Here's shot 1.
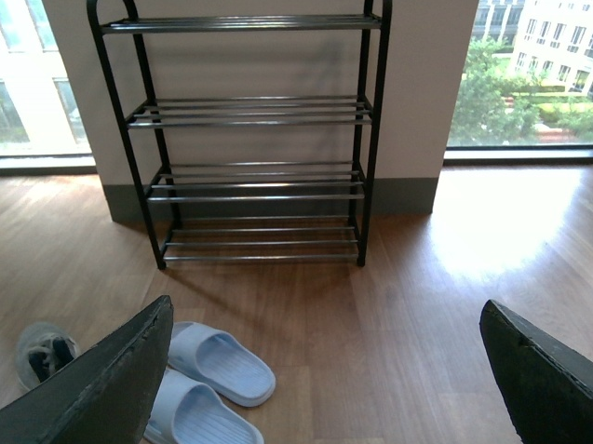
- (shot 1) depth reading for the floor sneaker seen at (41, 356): 624 mm
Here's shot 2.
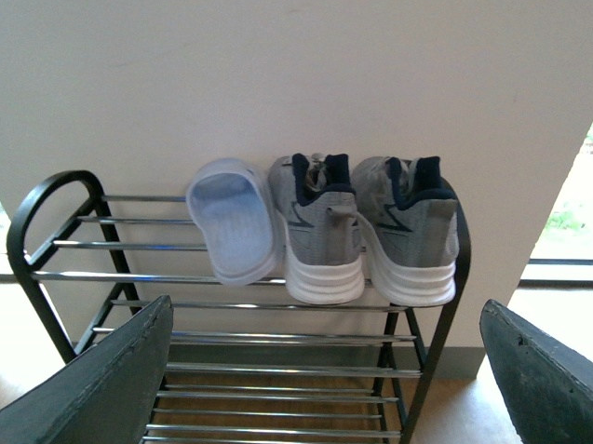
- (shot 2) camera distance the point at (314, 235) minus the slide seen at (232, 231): -105 mm
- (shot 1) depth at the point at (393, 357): 678 mm
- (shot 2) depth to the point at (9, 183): 562 mm
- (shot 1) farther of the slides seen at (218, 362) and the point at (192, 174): the point at (192, 174)
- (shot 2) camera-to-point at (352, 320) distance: 748 mm
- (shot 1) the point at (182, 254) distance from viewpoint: 932 mm
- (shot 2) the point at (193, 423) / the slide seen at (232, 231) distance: 561 mm
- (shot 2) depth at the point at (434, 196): 300 mm
